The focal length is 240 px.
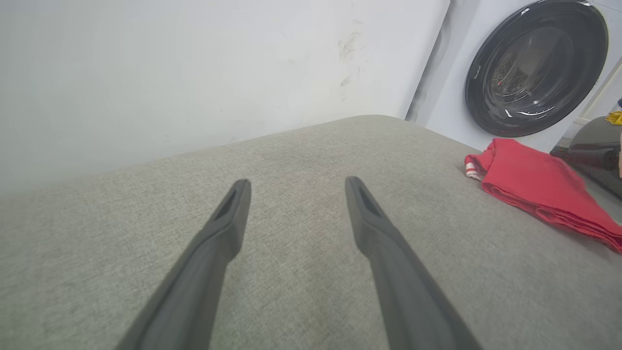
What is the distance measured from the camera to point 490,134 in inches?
40.41

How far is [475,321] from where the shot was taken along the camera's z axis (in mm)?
146

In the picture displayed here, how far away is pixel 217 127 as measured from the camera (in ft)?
1.57

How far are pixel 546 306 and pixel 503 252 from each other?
0.161ft

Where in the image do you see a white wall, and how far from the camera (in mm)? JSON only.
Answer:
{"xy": [194, 68], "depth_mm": 398}

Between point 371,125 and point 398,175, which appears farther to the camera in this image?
point 371,125

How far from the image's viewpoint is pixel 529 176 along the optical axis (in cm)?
30.3

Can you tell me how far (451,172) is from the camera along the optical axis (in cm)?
31.9

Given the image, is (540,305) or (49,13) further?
(49,13)

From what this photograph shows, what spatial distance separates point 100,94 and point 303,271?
0.38m

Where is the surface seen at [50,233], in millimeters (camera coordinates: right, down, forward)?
(-180, 47, 156)

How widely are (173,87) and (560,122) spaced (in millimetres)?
1407

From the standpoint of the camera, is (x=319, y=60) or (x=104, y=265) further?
(x=319, y=60)

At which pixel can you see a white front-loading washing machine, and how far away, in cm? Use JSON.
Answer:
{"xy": [534, 68], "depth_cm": 88.3}

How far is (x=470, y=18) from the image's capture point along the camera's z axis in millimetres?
810

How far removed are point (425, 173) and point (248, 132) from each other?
37.9 centimetres

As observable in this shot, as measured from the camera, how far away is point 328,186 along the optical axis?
0.24 metres

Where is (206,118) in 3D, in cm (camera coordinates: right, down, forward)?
(-19.7, -9.2, 45.5)

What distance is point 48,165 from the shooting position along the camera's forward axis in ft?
1.05
